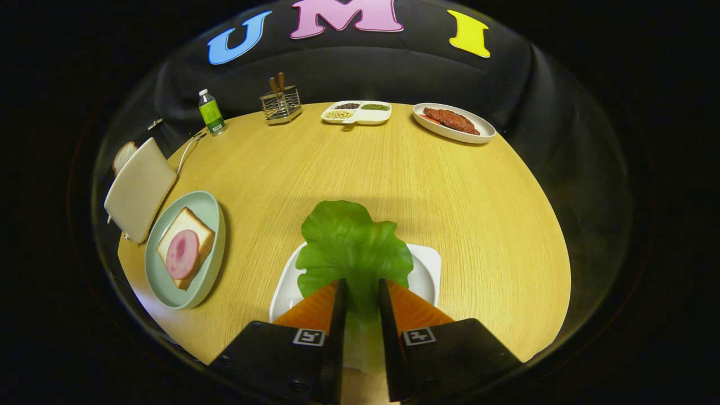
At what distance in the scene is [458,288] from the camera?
0.153m

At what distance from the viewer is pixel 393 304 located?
0.340 feet

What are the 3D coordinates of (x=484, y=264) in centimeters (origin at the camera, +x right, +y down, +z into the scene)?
(13.2, 7.0, 16.6)

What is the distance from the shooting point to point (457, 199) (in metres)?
0.223

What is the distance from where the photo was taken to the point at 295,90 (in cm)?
37.6

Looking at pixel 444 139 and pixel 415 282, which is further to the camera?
pixel 444 139

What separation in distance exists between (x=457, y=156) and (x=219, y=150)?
56.7 cm

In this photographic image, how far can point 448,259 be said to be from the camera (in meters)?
0.175

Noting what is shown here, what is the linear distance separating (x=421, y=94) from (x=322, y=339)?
69.4 centimetres

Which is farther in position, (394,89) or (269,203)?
(394,89)

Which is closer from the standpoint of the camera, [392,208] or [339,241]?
[339,241]

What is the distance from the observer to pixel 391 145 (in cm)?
30.5

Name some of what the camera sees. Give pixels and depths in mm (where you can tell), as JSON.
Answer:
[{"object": "leafy greens", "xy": [351, 247], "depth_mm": 161}, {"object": "toaster", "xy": [139, 188]}, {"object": "white tray", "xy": [428, 269], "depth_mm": 155}, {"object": "green plate", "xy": [213, 217], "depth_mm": 193}]

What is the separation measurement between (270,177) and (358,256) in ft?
0.701

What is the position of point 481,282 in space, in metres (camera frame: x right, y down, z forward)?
(0.124, 0.088, 0.154)

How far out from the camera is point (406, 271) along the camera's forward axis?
0.150m

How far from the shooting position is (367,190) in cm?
23.9

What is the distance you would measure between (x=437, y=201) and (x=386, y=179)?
7.9cm
